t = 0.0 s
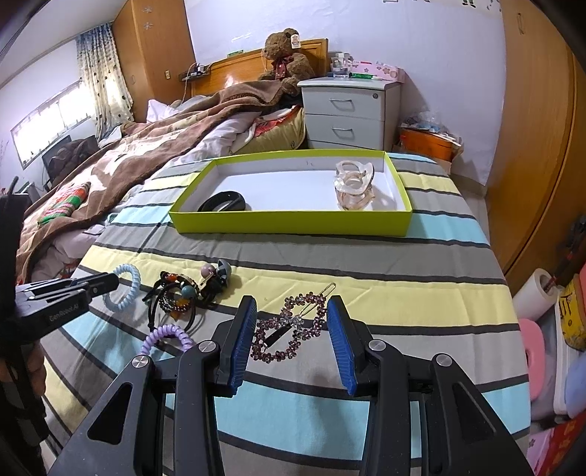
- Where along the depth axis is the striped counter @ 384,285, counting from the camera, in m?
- 0.18 m
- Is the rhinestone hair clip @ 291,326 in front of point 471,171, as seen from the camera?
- Yes
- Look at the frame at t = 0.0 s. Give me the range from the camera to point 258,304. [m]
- 0.19 m
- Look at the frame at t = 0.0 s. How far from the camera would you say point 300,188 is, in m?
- 0.30 m
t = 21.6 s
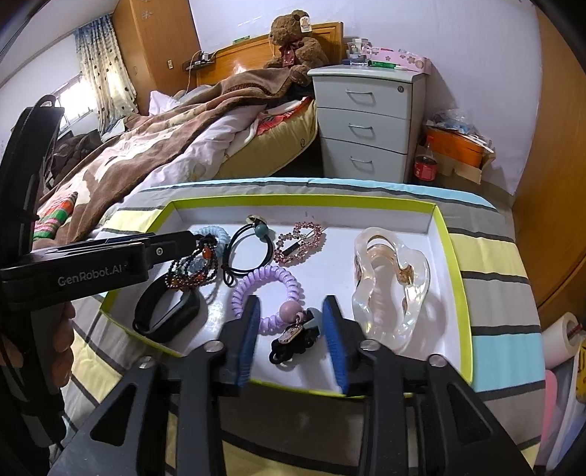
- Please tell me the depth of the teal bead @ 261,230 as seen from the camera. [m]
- 0.21 m
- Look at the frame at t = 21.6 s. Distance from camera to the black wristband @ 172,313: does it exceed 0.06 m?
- Yes
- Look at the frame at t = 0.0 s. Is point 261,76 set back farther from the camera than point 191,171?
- Yes
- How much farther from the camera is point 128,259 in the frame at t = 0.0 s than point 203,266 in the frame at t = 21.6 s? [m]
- 0.06 m
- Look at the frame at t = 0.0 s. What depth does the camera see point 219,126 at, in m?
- 0.77 m
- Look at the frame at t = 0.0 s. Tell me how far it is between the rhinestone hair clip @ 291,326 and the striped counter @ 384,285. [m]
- 0.09 m
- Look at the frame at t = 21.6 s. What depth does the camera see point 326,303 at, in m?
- 0.11 m
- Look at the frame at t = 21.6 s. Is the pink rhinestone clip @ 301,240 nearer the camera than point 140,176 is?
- Yes
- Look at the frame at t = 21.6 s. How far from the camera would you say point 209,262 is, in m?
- 0.19 m
